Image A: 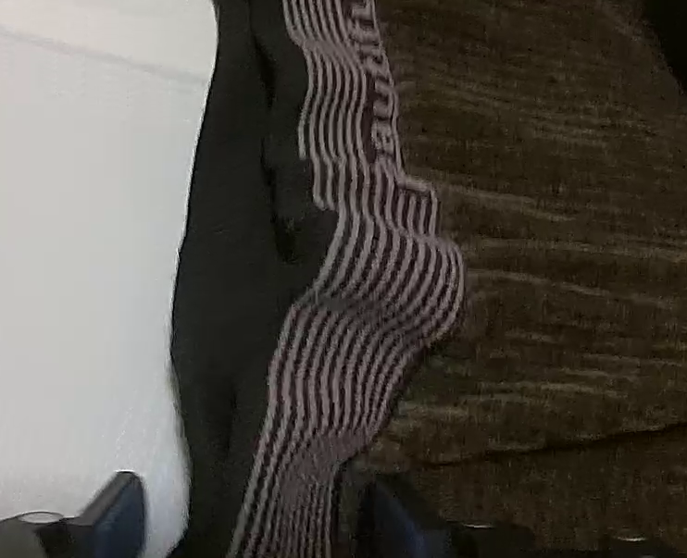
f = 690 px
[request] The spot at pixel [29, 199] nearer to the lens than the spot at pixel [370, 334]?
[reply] Nope
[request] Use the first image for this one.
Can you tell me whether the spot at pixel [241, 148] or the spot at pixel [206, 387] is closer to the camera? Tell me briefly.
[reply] The spot at pixel [206, 387], it seems.
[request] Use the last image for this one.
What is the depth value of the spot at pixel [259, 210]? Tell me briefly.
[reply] It's about 178 mm away.
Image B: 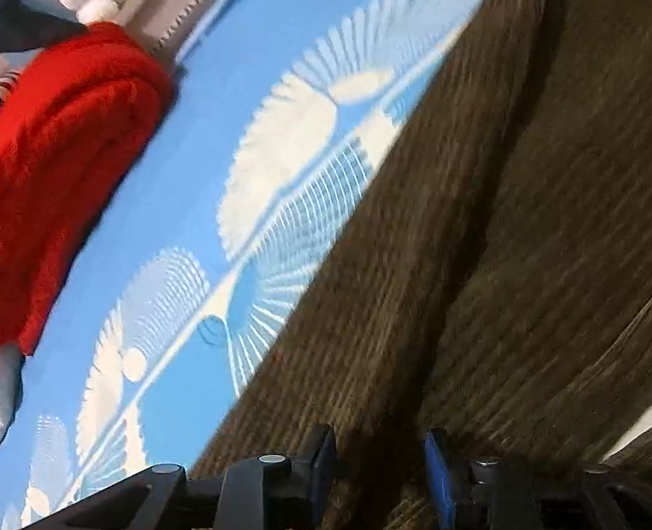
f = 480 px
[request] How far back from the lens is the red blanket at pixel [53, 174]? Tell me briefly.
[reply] Close to 655 mm.
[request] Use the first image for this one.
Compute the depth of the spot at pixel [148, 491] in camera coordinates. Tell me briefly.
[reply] Somewhere near 166 mm.
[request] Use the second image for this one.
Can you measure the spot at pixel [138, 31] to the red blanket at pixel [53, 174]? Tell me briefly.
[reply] Approximately 560 mm.
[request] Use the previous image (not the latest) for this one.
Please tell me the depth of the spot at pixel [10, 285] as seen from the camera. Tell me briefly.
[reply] Around 177 mm.
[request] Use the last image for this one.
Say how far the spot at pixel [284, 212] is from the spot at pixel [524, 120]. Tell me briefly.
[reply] I get 175 mm.
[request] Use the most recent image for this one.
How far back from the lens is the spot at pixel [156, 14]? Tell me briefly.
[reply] 1008 mm.
